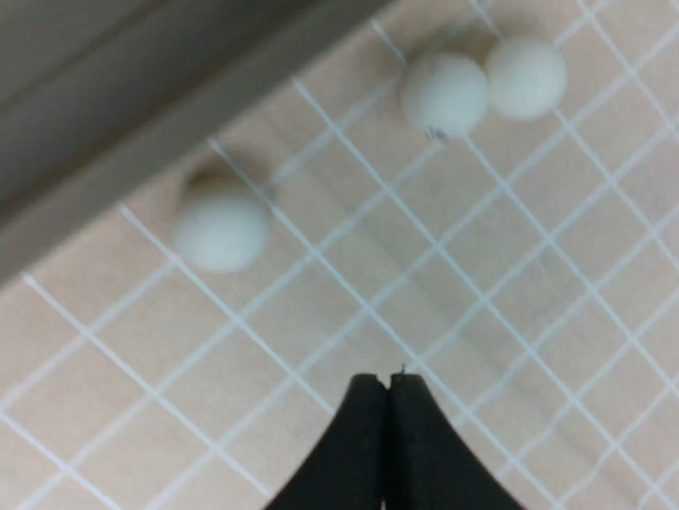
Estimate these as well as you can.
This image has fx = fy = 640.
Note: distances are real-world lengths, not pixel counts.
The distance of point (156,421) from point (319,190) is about 123 mm.
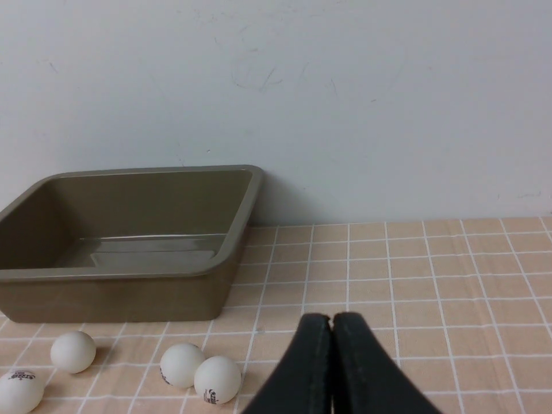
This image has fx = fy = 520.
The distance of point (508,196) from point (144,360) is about 461 mm.
